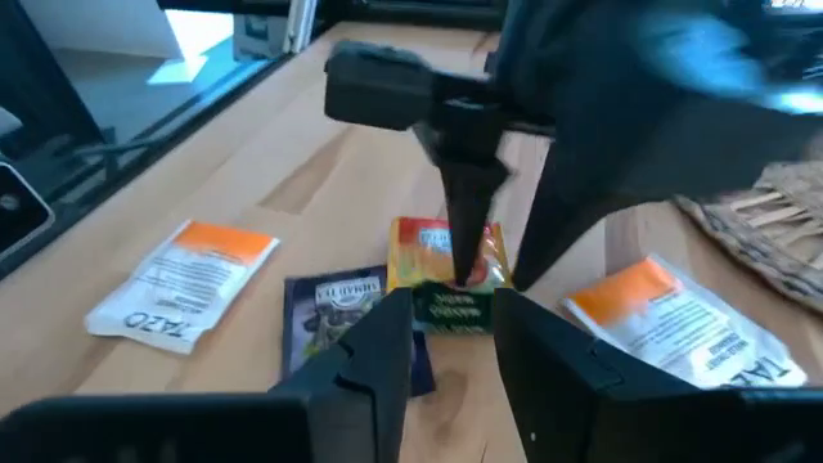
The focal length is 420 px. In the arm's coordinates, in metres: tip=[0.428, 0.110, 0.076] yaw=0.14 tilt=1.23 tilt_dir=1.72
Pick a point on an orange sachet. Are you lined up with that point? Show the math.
Orange sachet: pixel (443, 251)
Spot straight below the gripper: (455, 441)
Offset right in the image ≈ -0.002 m
Offset up in the image ≈ 0.069 m
Image right, in the arm's axes = (cos(yaw), sin(yaw)) = (cos(0.14), sin(0.14)) = (0.990, 0.140)
Image up, in the arm's axes = (-sin(yaw), cos(yaw)) = (-0.140, 0.990)
Move = offset right × image right + offset up × image up = -0.002 × (0.990, 0.140) + 0.069 × (-0.140, 0.990) = (-0.012, 0.068) m
Target = tip + move = (0.428, 0.110) + (-0.012, 0.068) = (0.416, 0.178) m
Distance to move = √((-0.012)² + 0.068²) = 0.069 m
Lined up (within 0.02 m)? 0.069 ≥ 0.02, so no
